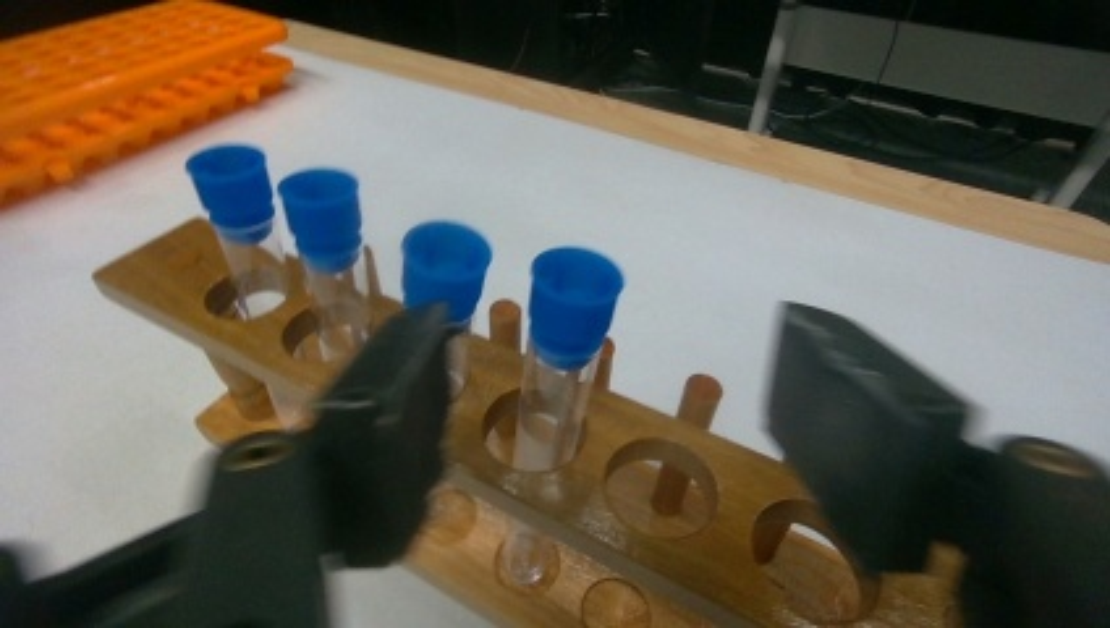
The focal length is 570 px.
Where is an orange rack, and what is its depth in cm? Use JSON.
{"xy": [116, 79], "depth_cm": 34.8}
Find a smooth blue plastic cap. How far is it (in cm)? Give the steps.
Pixel: (446, 249)
Endpoints: (404, 256), (483, 282)
Size in the image = sqrt((483 - 404)^2 + (282 - 256)^2) = 83 px
Real size: about 1.4 cm
Distance = focal length * real size / size in the image = 570 * 1.4 / 83 = 9.6 cm
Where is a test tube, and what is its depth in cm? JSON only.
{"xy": [577, 276], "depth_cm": 10.2}
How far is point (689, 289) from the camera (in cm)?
28.7
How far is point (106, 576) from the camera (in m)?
0.055
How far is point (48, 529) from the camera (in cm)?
19.3
